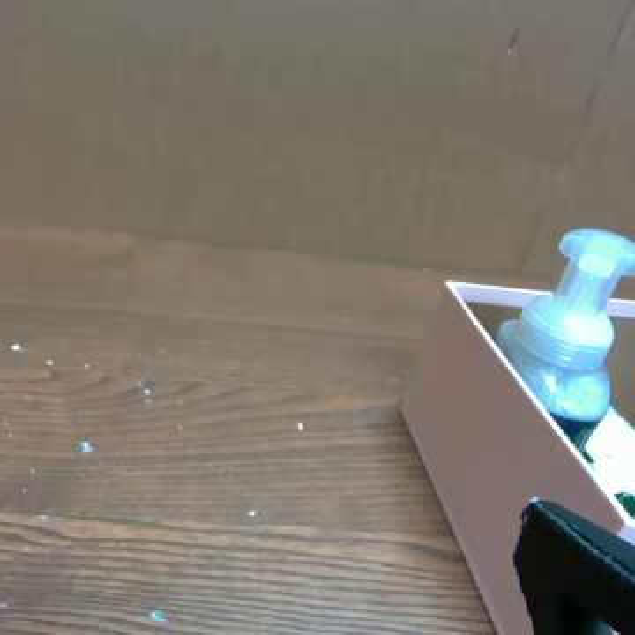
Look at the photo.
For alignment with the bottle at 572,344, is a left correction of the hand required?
no
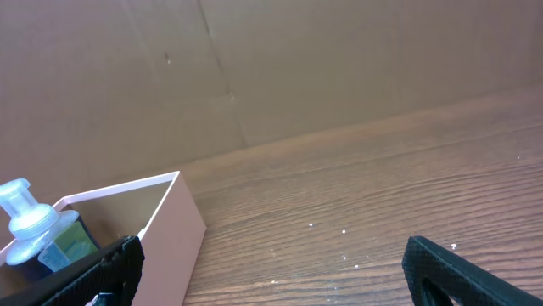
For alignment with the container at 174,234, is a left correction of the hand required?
yes
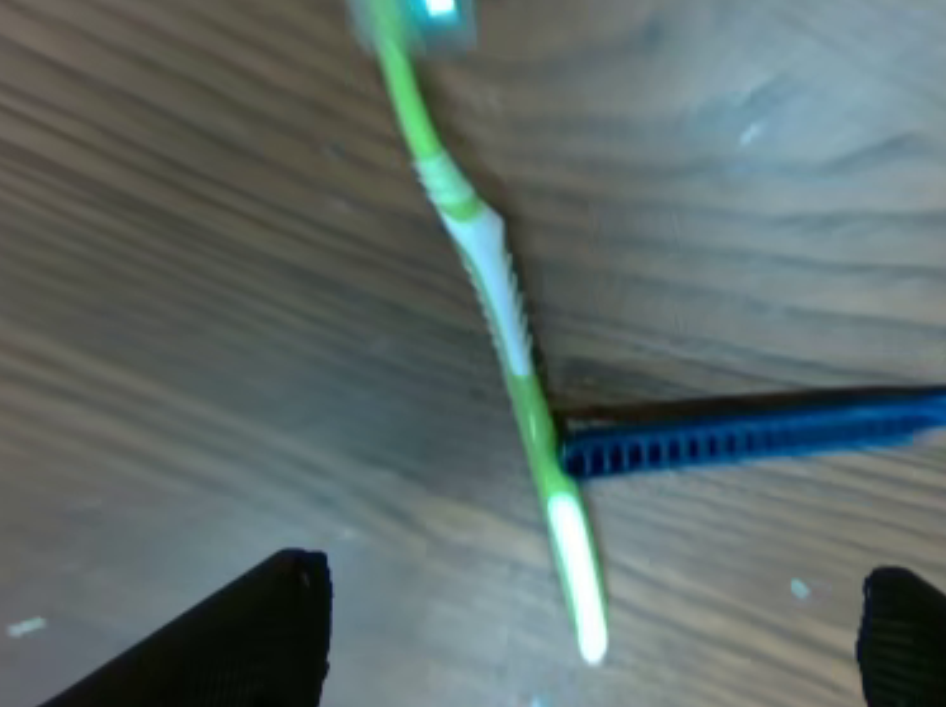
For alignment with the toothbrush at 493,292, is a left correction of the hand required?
yes
